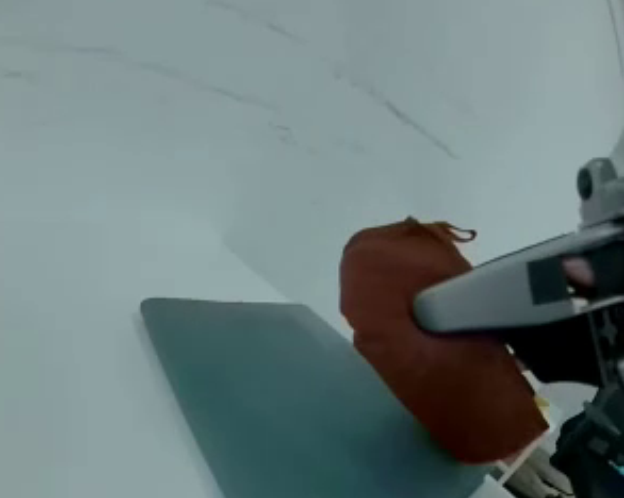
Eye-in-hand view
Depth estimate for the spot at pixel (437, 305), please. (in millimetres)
149
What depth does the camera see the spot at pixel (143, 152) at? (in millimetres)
405
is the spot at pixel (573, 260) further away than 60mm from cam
Yes
